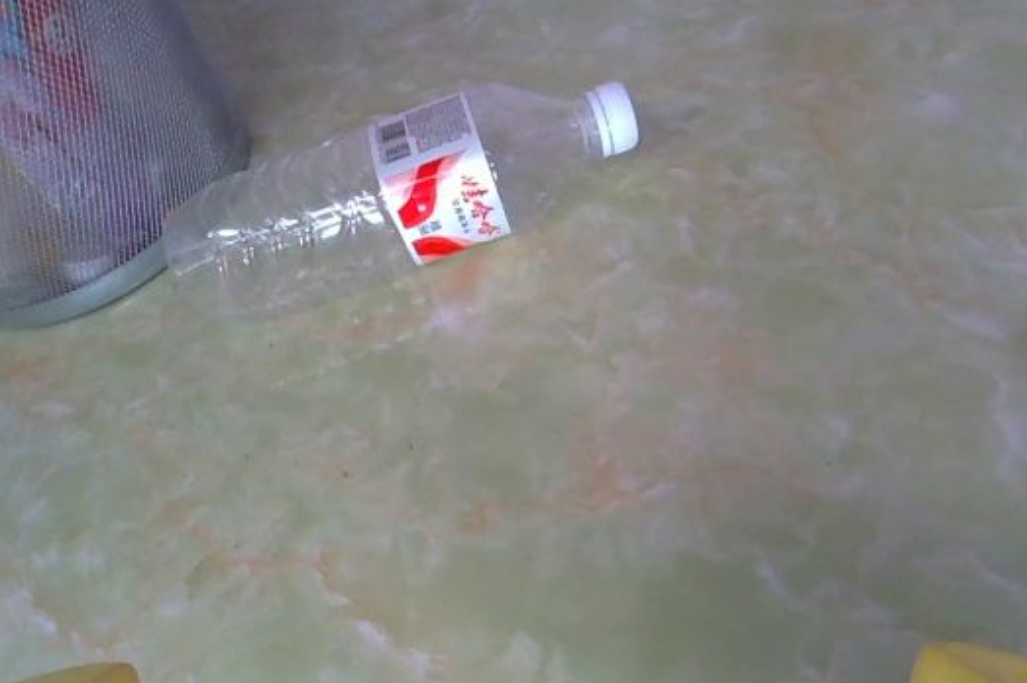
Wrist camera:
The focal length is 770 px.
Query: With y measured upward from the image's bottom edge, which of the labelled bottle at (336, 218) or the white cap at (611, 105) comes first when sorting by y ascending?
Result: The labelled bottle
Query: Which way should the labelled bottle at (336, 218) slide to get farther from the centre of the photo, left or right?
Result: Left
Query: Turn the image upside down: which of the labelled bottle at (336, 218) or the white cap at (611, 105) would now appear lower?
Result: The white cap
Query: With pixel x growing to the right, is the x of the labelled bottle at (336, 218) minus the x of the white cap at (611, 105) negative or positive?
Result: Negative
